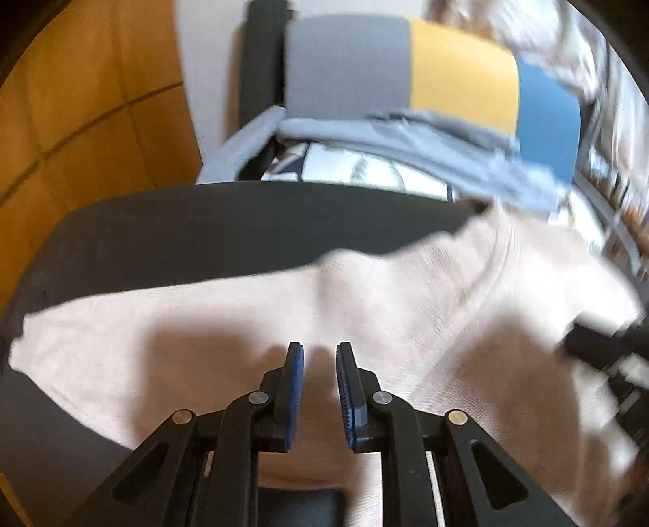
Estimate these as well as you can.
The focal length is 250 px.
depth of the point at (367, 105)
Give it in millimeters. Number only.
601

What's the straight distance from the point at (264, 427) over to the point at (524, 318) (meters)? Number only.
0.197

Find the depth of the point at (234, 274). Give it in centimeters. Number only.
19.7

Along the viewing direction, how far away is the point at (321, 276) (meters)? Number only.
0.177

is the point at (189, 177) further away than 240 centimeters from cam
No.

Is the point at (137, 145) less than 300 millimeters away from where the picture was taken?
No.

